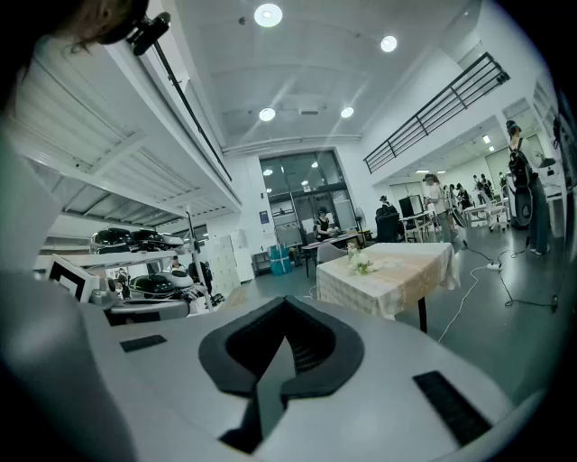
Prompt: Estimate how far from the lens the point located at (351,249) is. Tell me briefly.
Response: The camera is 3 feet from the point located at (351,249).

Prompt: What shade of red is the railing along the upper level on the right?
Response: The railing isn't red; it is black.

Prompt: For the log: distance between the surface at (288,121) and the surface at (201,292)? Tell me briefly.
Response: They're about 19 feet apart.

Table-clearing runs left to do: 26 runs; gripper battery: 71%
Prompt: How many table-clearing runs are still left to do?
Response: There are 26 runs left to do.

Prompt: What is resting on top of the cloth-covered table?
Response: a bunch of pale flowers

Prompt: how far away is the surface at (410,206) from the point located at (351,249)
Tell me briefly.
Response: Roughly 10 feet in a straight line.

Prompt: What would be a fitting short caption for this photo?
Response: Fisheye view of a busy, high-ceilinged robotics workspace

